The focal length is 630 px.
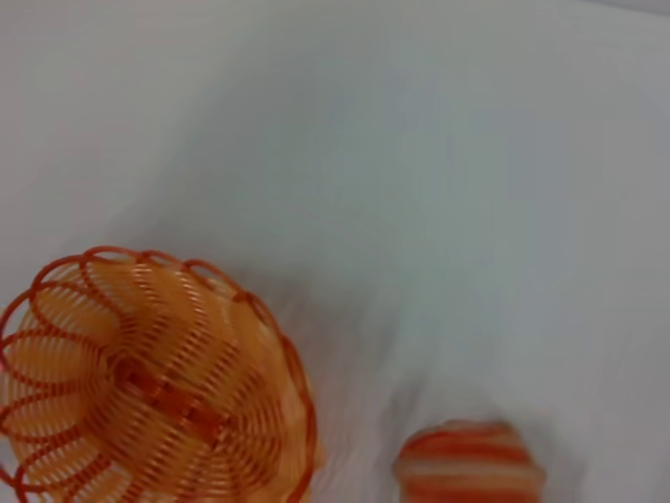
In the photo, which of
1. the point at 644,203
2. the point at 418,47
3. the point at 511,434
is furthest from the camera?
the point at 418,47

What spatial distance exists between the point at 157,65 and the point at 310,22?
0.109 m

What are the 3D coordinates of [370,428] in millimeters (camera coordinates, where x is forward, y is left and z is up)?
(303, -14, -83)

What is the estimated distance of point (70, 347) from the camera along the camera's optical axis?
13.55 inches

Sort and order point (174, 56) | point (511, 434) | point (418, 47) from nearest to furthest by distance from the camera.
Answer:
point (511, 434)
point (418, 47)
point (174, 56)

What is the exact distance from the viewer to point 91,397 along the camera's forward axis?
0.336m

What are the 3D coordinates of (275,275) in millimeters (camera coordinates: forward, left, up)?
(347, 36, -12)

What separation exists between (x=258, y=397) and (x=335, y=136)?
15.5cm

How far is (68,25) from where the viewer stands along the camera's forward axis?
469 millimetres

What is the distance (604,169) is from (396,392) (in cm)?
15.1

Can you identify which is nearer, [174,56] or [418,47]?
[418,47]

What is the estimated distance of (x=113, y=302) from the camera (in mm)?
347

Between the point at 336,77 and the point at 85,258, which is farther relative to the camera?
the point at 336,77

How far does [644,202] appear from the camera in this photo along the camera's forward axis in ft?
1.000

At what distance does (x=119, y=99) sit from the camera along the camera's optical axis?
0.428 meters

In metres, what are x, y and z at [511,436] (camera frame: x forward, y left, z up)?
(0.264, -0.070, -0.076)

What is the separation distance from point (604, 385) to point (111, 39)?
1.269 ft

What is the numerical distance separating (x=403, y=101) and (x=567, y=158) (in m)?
0.097

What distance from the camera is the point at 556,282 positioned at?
303 millimetres

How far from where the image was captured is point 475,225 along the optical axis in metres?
0.325

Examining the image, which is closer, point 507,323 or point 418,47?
point 507,323

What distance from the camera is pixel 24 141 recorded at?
438 millimetres

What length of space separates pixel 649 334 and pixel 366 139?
177 mm
